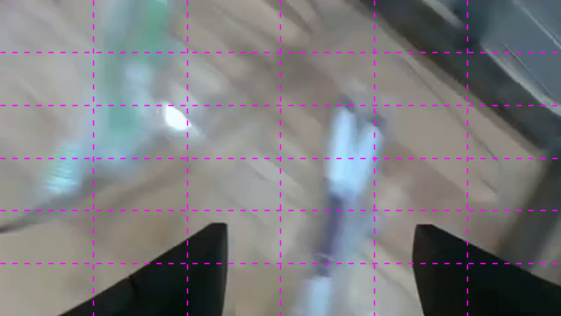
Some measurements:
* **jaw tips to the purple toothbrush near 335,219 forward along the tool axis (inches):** 7
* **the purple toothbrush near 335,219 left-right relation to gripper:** right
